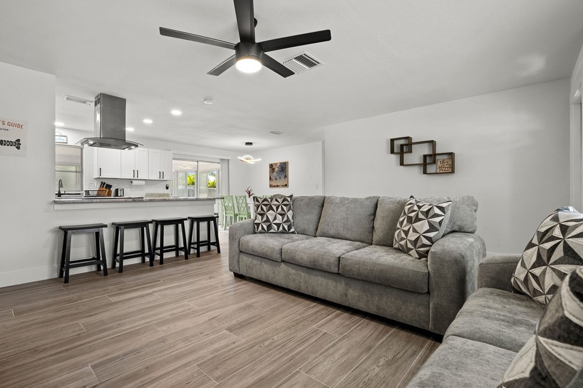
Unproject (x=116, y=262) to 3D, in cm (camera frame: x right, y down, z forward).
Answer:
(-242, 95, 396)

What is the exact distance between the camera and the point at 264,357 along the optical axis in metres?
1.78

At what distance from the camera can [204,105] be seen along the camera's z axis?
477cm

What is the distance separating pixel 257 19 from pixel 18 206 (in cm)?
328

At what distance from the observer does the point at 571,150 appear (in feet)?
12.1

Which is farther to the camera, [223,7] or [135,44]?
[135,44]

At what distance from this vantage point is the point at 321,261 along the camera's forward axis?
2.56 meters

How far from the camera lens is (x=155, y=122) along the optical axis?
228 inches

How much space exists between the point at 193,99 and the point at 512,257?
4.31 meters

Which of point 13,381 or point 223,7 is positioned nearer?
point 13,381

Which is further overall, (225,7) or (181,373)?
(225,7)

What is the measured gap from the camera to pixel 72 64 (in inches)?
126

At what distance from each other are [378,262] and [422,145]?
3.37 metres

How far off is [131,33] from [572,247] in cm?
339

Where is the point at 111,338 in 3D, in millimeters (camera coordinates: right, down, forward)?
(-1248, 1002, 1974)

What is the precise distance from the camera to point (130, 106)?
4760 millimetres

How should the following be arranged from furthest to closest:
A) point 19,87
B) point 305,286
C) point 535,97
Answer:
point 535,97 > point 19,87 > point 305,286

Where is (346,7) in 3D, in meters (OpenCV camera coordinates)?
(0.43, -1.47, 2.38)

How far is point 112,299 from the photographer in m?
2.72

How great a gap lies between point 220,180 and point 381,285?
7792mm

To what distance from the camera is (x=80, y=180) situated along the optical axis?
6242mm

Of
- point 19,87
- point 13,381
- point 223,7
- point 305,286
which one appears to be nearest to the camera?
point 13,381

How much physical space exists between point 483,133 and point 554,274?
3.78 meters
